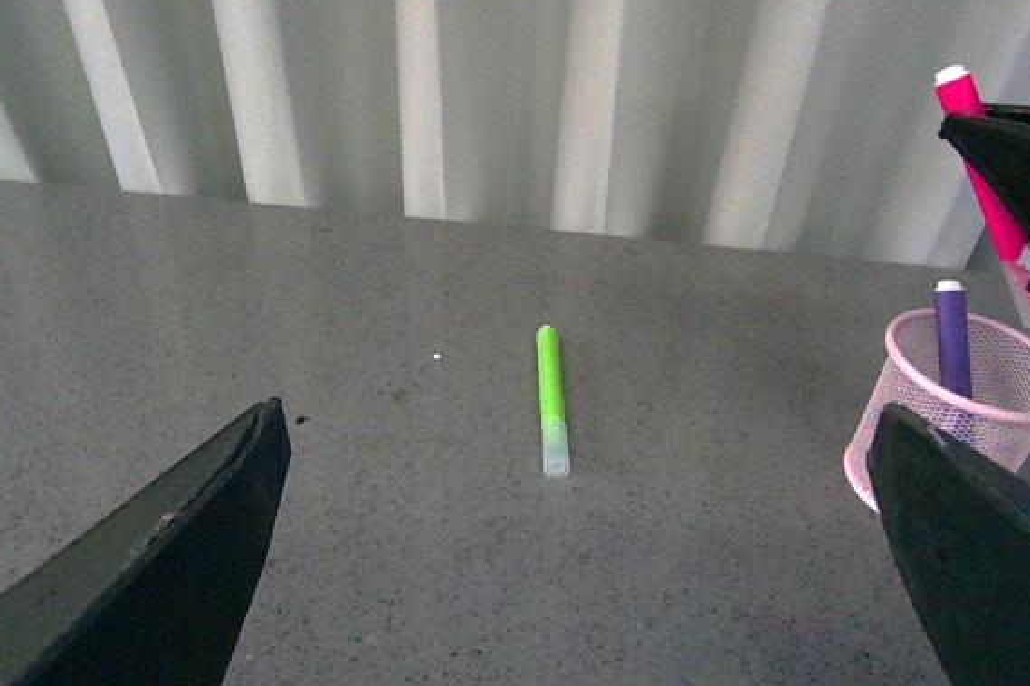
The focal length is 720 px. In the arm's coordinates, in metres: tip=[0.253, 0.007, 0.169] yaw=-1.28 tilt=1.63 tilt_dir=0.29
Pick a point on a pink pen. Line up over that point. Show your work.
Pink pen: at (998, 216)
Where the gripper would land: below the image
Offset right in the image: about 0.212 m
Offset up in the image: about 0.215 m
Image right, in the arm's axes = (cos(yaw), sin(yaw)) = (cos(-1.28), sin(-1.28)) = (0.287, -0.958)
Image up, in the arm's axes = (-sin(yaw), cos(yaw)) = (0.958, 0.287)
Move = offset right * image right + offset up * image up = 0.212 * (0.287, -0.958) + 0.215 * (0.958, 0.287) = (0.267, -0.141) m
New position = tip + move = (0.253, 0.007) + (0.267, -0.141) = (0.520, -0.134) m
Distance to move = sqrt(0.267^2 + (-0.141)^2) = 0.302 m
Lined up before the move (within 0.02 m)? 0.302 >= 0.02, so no
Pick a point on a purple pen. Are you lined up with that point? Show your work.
Purple pen: at (953, 337)
Where the gripper would land: below the image
Offset right in the image: about 0.244 m
Offset up in the image: about 0.261 m
Image right, in the arm's axes = (cos(yaw), sin(yaw)) = (cos(-1.28), sin(-1.28)) = (0.287, -0.958)
Image up, in the arm's axes = (-sin(yaw), cos(yaw)) = (0.958, 0.287)
Move = offset right * image right + offset up * image up = 0.244 * (0.287, -0.958) + 0.261 * (0.958, 0.287) = (0.320, -0.159) m
New position = tip + move = (0.253, 0.007) + (0.320, -0.159) = (0.573, -0.152) m
Distance to move = sqrt(0.320^2 + (-0.159)^2) = 0.357 m
Lined up (within 0.02 m)? 0.357 >= 0.02, so no
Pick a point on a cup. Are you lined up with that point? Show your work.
Cup: at (1018, 382)
Where the gripper would land: below the image
Offset right in the image: about 0.281 m
Offset up in the image: about 0.249 m
Image right, in the arm's axes = (cos(yaw), sin(yaw)) = (cos(-1.28), sin(-1.28)) = (0.287, -0.958)
Image up, in the arm's axes = (-sin(yaw), cos(yaw)) = (0.958, 0.287)
Move = offset right * image right + offset up * image up = 0.281 * (0.287, -0.958) + 0.249 * (0.958, 0.287) = (0.319, -0.198) m
New position = tip + move = (0.253, 0.007) + (0.319, -0.198) = (0.572, -0.191) m
Distance to move = sqrt(0.319^2 + (-0.198)^2) = 0.375 m
Lined up (within 0.02 m)? 0.375 >= 0.02, so no
